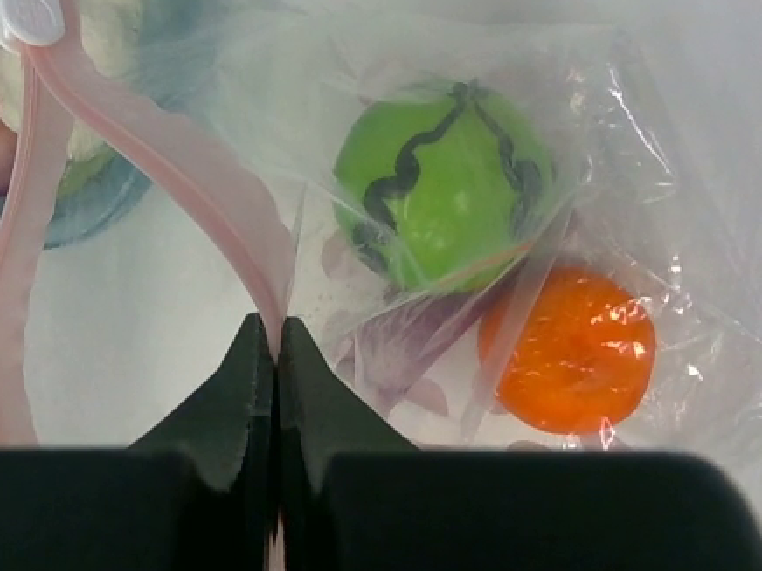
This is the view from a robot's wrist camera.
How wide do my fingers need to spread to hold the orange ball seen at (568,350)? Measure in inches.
3.0 inches
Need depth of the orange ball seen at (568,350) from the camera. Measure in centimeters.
29.3 centimeters
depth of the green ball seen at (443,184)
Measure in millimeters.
257 millimeters
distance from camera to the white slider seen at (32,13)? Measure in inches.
5.6 inches
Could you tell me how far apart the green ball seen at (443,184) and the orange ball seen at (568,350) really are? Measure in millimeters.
99 millimeters
